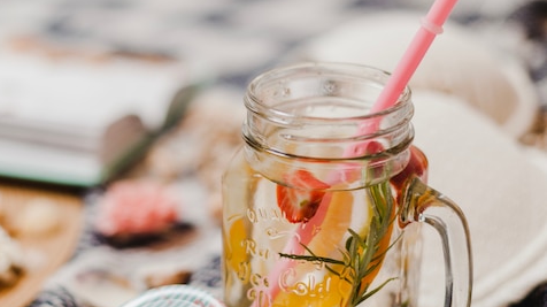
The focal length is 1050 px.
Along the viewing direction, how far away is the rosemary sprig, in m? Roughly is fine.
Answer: 0.43
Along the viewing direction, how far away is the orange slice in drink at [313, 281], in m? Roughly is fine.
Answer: 0.44
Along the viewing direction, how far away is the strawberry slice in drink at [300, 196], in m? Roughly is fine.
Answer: 0.43
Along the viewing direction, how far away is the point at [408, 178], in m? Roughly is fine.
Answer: 0.43
